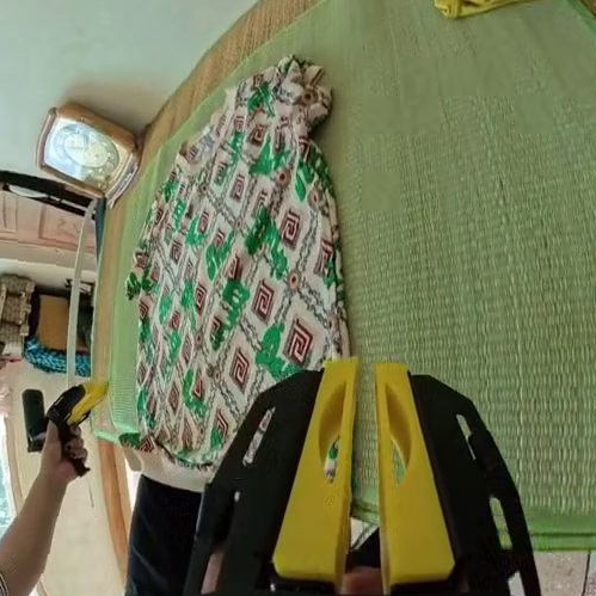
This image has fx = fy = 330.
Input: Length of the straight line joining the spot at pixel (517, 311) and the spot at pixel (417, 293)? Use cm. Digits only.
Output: 8.0
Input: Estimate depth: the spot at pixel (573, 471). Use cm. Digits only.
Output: 13.8
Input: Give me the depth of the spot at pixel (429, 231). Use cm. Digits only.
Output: 25.6
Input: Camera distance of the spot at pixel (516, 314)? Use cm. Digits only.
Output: 19.3
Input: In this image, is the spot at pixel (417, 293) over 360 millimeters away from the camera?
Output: No.
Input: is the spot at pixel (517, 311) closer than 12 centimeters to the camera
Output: No.
